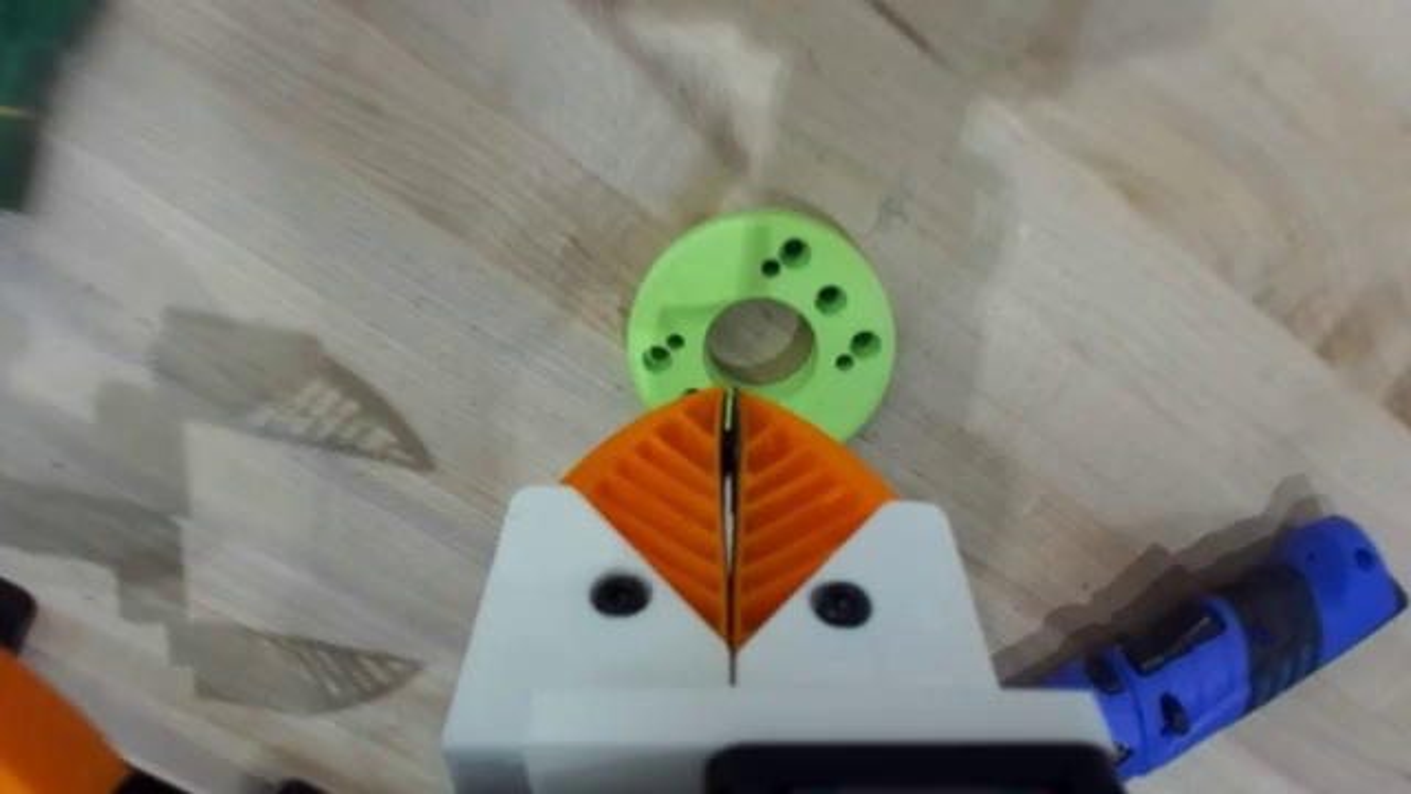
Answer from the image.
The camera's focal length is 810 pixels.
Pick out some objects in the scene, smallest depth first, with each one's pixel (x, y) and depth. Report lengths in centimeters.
1. green plastic ring: [801, 261], 25.3 cm
2. blue power tool: [1218, 658], 28.5 cm

